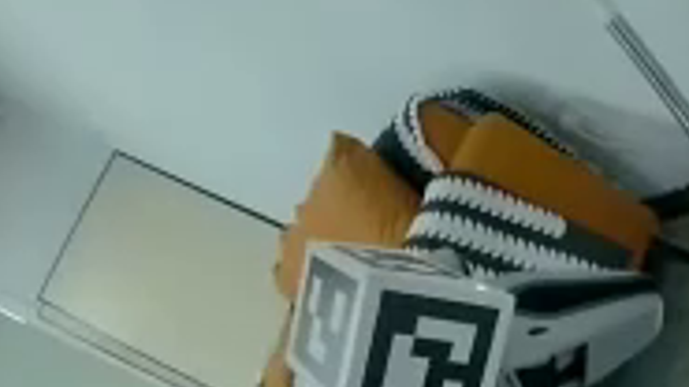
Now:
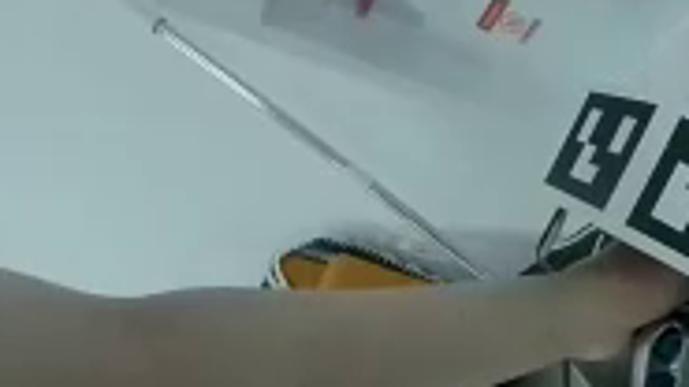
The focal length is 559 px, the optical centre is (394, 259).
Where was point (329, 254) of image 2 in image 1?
[477, 112]
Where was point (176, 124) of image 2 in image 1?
out of view
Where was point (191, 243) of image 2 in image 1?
[310, 69]
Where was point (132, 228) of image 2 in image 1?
[243, 41]
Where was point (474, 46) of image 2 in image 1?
out of view
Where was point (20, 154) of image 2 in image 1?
out of view
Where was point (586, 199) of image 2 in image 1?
moved
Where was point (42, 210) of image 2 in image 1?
[143, 6]
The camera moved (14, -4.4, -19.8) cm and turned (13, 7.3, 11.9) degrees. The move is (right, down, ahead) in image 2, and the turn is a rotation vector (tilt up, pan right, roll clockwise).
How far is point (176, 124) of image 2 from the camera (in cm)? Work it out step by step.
In image 1: out of view, so can't triangulate
Depth by eye ≈ 104.5 cm
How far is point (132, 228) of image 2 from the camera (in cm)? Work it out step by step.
In image 1: (243, 41)
Lens distortion: too large to triangulate
Depth by eye ≈ 149.5 cm
